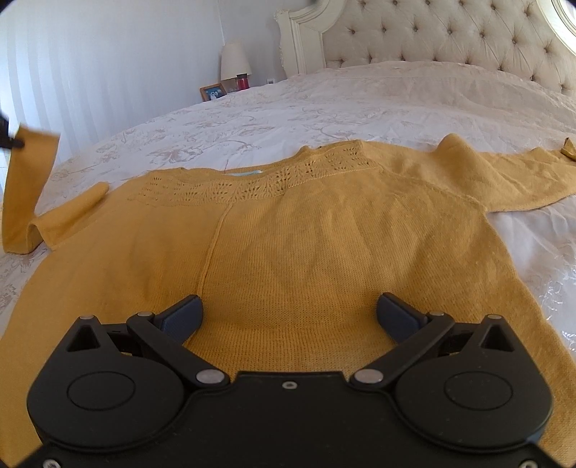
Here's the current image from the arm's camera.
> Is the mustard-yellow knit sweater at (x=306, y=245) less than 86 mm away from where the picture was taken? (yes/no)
no
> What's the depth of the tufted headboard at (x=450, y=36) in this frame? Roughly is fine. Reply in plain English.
The camera sees the tufted headboard at (x=450, y=36) at a depth of 740 mm.
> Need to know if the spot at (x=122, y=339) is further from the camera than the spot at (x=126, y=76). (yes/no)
no
